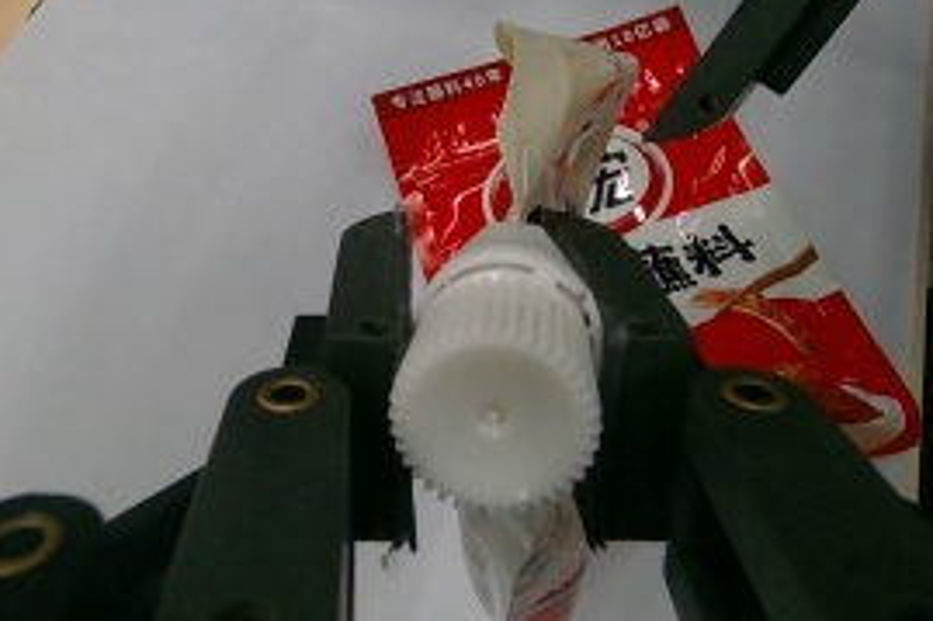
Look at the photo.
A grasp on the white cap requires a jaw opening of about 2 cm.
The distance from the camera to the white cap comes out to 7 cm.
